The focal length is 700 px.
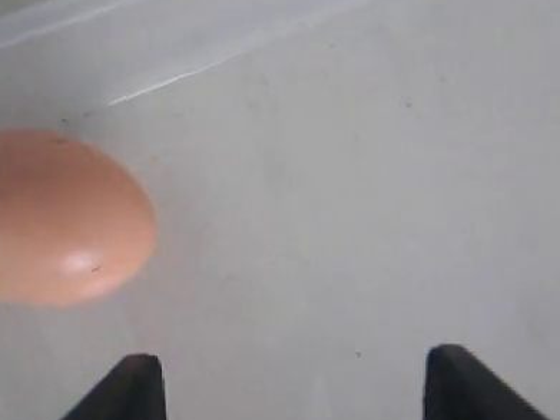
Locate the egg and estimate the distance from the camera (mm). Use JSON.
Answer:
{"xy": [33, 215], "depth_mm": 158}

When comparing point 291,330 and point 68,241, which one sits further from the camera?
point 291,330

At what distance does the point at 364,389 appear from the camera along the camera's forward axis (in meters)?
0.212

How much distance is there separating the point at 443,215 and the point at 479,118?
0.033 meters

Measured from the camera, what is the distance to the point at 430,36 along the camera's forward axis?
0.729ft

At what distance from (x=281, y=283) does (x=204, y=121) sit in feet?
0.177

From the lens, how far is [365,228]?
21.6 cm

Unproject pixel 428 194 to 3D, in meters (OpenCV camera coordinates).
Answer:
(0.046, -0.005, 0.219)

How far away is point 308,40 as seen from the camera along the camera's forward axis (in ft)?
0.712

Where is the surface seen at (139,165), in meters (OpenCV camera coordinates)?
(-0.041, -0.013, 0.208)

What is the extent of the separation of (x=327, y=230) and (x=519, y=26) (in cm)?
9.0

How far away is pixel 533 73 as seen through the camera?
0.738 ft

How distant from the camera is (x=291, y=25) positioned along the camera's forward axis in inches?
8.54

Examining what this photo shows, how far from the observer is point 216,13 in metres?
0.215

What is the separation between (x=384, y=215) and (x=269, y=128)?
0.044 m

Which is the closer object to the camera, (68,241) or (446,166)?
(68,241)

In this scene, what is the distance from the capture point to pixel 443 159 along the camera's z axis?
220 mm

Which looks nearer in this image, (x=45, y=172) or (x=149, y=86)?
(x=45, y=172)
